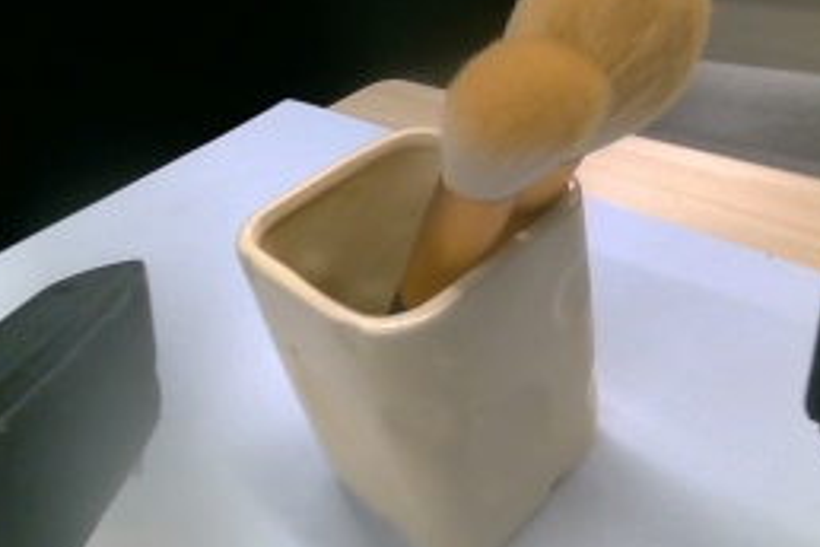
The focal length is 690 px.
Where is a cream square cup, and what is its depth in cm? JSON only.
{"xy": [446, 389], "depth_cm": 17.0}
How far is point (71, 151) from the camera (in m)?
0.934
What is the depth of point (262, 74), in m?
1.072
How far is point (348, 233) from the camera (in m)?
0.234
